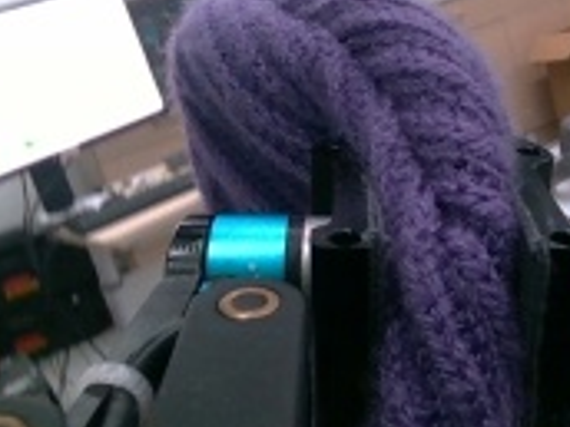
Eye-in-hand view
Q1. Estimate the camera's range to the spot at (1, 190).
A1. approximately 3027 mm

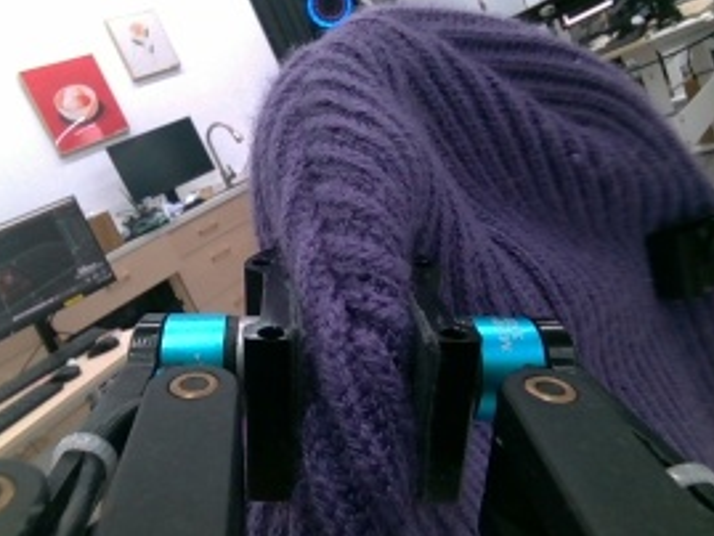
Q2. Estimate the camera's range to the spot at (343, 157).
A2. approximately 99 mm

